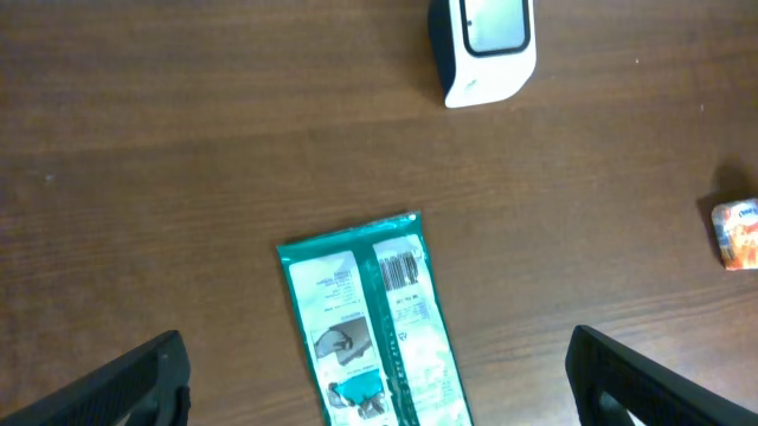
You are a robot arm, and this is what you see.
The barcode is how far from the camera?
Its depth is about 37.2 cm.
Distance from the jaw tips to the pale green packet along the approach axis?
I'd say 20.5 cm.
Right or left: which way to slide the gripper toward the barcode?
Right, that's it.
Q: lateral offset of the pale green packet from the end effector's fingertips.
Close to 1.0 cm to the left.
